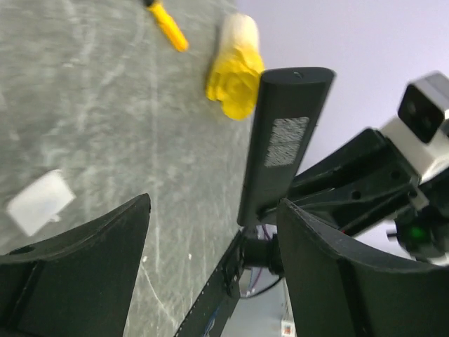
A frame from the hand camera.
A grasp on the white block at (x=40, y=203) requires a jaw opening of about 0.034 meters.
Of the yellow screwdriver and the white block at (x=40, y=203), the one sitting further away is the yellow screwdriver.
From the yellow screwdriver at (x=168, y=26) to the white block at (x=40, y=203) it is 0.286 meters.
